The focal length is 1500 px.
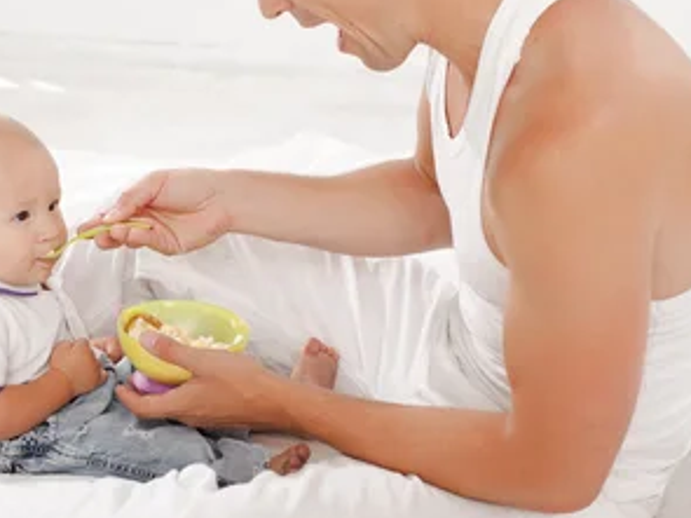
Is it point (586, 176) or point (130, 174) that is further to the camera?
point (130, 174)

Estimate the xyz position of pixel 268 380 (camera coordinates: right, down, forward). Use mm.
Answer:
(-85, 133, 1639)

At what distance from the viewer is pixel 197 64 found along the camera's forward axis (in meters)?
3.71

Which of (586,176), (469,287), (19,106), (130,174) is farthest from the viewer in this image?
(19,106)

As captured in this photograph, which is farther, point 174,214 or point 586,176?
point 174,214

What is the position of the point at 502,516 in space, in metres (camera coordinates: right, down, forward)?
(0.15, 0.25, 1.49)

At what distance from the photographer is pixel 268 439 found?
1741 mm

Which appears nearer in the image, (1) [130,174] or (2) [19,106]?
(1) [130,174]

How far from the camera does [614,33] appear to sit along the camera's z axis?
135 cm

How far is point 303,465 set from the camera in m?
1.62

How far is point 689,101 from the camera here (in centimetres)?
134

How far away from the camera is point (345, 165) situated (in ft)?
7.77

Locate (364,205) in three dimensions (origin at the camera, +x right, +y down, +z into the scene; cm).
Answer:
(2, -7, 185)

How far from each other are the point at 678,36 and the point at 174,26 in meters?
1.19

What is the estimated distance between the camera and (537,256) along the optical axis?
1.32 meters

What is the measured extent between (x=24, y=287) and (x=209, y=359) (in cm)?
26

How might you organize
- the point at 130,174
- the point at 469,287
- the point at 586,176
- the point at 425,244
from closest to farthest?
1. the point at 586,176
2. the point at 469,287
3. the point at 425,244
4. the point at 130,174

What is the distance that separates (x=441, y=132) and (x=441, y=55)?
8cm

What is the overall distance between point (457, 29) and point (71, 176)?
105 centimetres

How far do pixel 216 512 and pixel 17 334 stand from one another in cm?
39

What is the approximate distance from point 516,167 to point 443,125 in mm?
275

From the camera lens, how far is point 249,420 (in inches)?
65.6

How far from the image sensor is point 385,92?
3545 mm
